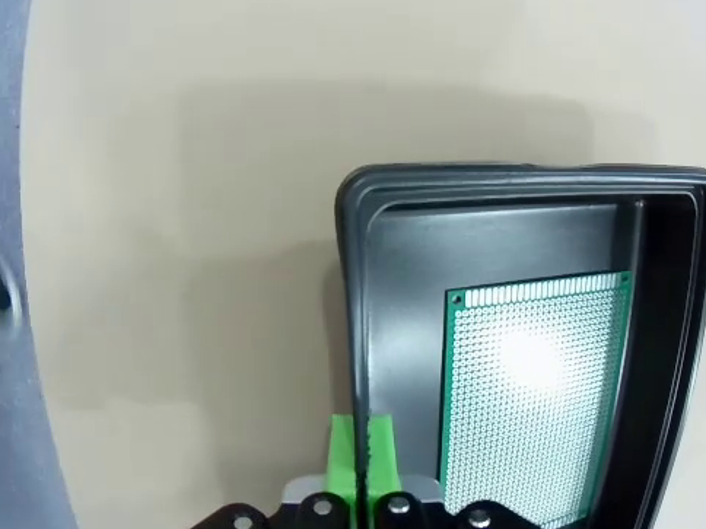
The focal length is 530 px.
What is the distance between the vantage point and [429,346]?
153 mm

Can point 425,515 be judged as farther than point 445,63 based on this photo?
No

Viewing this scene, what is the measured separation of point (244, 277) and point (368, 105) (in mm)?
66

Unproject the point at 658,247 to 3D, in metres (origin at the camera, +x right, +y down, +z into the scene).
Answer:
(0.104, -0.007, 0.158)

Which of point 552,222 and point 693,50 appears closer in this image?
point 552,222

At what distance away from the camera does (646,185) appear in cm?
13.1

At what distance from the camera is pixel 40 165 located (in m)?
0.14

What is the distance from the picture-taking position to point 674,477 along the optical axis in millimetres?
249

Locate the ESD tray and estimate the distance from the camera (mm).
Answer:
(401, 311), 148 mm

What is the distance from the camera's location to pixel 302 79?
0.500ft

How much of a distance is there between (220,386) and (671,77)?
21.9 centimetres

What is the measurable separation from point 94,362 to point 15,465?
42.49 inches

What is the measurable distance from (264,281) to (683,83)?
0.20 meters

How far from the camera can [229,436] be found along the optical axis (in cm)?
17.1

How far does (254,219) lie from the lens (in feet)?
0.52

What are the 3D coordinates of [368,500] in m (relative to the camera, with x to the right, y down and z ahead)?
(0.003, 0.054, 0.112)

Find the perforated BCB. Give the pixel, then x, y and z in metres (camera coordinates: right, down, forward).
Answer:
(534, 366), at (0.060, 0.034, 0.165)

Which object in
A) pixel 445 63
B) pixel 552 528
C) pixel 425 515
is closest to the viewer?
pixel 425 515

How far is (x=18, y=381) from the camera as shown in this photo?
89.7cm
